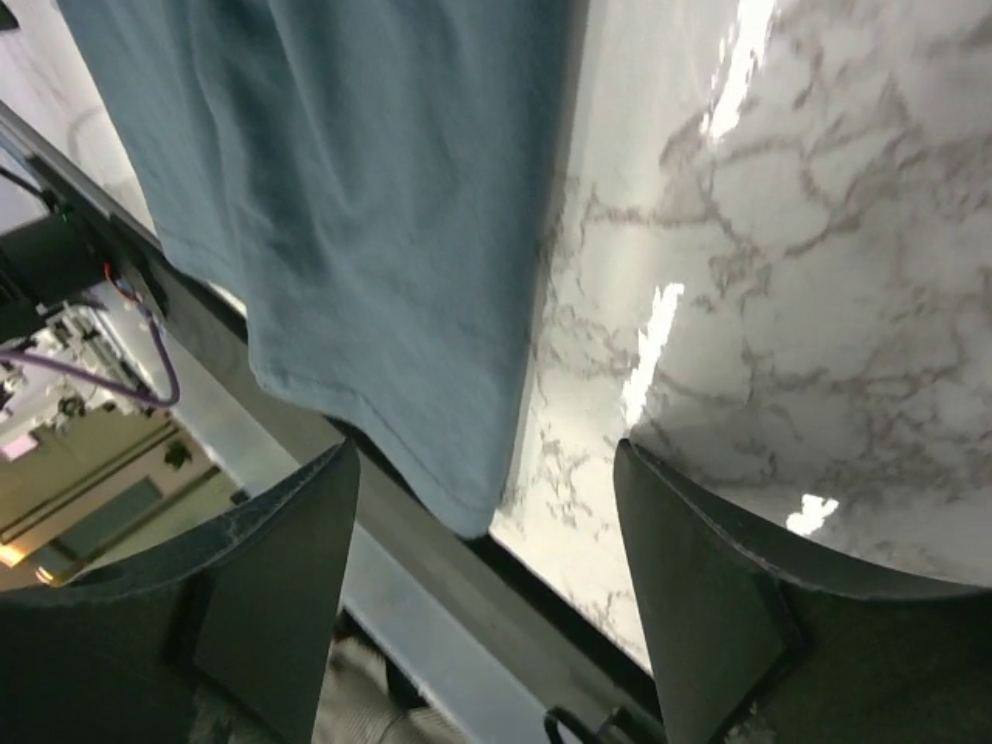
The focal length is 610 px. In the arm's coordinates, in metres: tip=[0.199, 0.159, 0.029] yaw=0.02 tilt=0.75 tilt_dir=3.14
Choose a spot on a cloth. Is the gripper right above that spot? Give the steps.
Cloth: pixel (338, 155)
Going straight down, the gripper lands at: (549, 399)
Gap right in the picture ≈ -0.066 m
Gap up in the picture ≈ 0.048 m
Picture right, in the arm's axes = (cos(yaw), sin(yaw)) = (cos(0.02), sin(0.02)) = (1.000, 0.020)
Picture up, in the arm's axes = (-sin(yaw), cos(yaw)) = (-0.020, 1.000)
Move = gap right × picture right + gap up × picture up = -0.066 × (1.000, 0.020) + 0.048 × (-0.020, 1.000) = (-0.067, 0.047) m
Target = tip + move = (0.199, 0.159) + (-0.067, 0.047) = (0.132, 0.206) m
Distance to move = √((-0.067)² + 0.047²) = 0.082 m
Lined up (within 0.02 m)? 0.082 ≥ 0.02, so no
